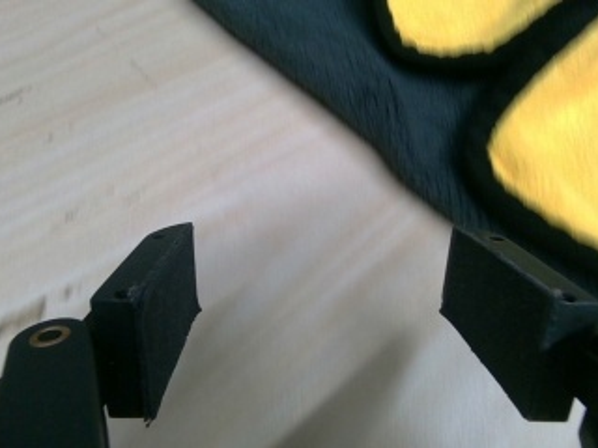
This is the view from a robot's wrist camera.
Q: Along the viewing direction, how far away is the surface at (x=174, y=344)? Report lengths in centimetres. Answer in JSON.
A: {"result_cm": 8}
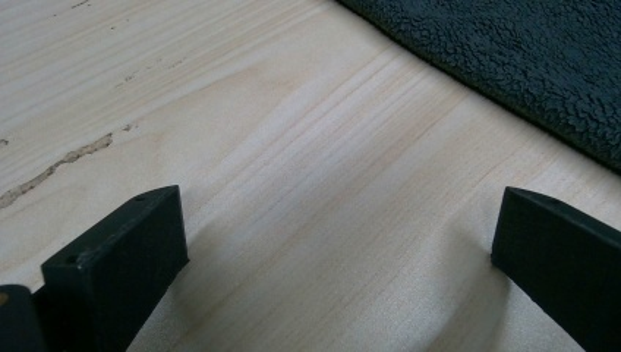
Q: Along the viewing direction, how far away is the surface at (x=536, y=138)? Report lengths in centimetres. Answer in JSON.
A: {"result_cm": 11}
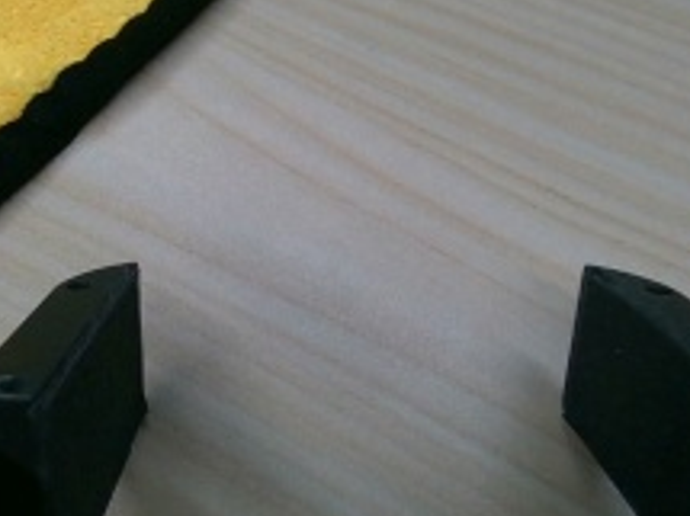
Q: Along the viewing direction, how far away is the surface at (x=332, y=222)? Report lengths in centimetres. Answer in JSON.
A: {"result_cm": 12}
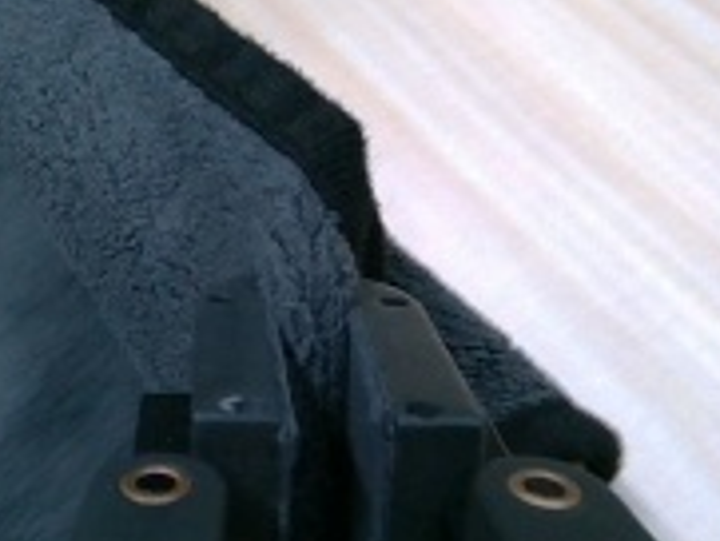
Q: Along the viewing direction, how far away is the surface at (x=177, y=113)? Report lengths in centimetres. Answer in JSON.
A: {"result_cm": 11}
